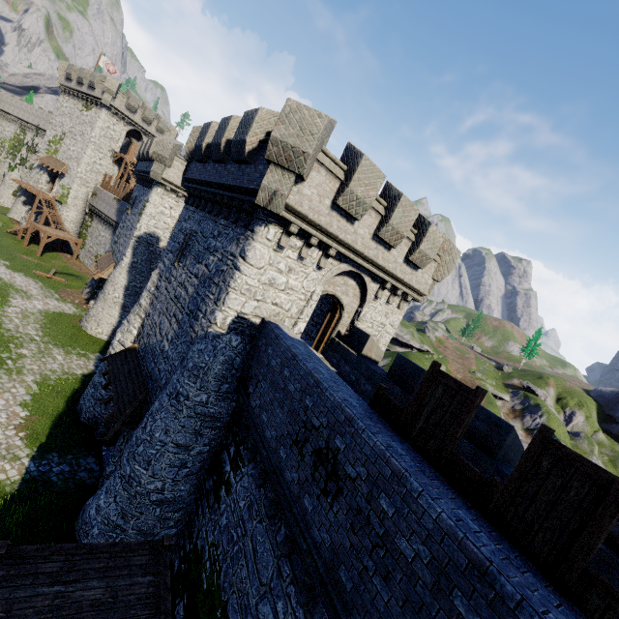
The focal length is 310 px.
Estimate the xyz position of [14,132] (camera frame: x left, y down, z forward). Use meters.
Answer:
(48.93, -29.39, 51.25)

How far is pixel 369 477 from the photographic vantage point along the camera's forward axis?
5.51 m

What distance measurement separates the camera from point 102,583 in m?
7.73

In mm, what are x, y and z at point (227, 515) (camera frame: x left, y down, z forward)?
(2591, 6547, 9812)

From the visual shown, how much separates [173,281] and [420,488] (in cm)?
1391

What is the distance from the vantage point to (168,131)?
4806 centimetres

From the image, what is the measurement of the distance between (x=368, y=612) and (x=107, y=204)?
47.7m

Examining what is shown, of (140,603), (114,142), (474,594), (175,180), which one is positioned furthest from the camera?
(114,142)

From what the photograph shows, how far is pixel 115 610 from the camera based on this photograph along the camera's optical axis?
7.37 metres

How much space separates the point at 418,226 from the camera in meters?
14.1

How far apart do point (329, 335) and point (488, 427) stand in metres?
7.68

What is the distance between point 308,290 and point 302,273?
2.70 feet

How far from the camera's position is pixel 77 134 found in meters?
41.4

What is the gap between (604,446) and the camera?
52.2 m

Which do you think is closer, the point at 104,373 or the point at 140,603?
the point at 140,603

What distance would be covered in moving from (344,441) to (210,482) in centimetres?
789

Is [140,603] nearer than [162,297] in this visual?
Yes

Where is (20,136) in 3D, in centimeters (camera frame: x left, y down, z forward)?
(4717, -2820, 5056)

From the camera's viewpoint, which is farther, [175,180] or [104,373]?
[175,180]

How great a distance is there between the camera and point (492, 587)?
3.66m

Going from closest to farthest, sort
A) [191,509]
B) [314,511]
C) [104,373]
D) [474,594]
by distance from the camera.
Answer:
1. [474,594]
2. [314,511]
3. [191,509]
4. [104,373]

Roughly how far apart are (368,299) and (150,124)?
1902 inches

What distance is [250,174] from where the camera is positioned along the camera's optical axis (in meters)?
10.9
